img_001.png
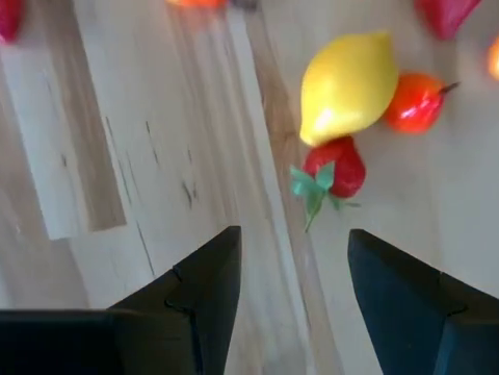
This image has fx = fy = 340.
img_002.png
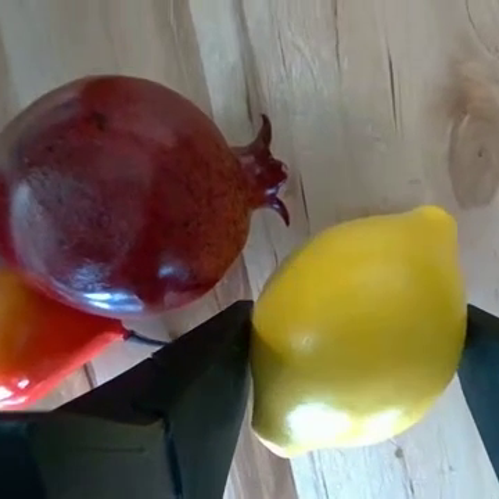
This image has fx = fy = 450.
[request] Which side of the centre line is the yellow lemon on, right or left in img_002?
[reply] right
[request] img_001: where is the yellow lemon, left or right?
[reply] right
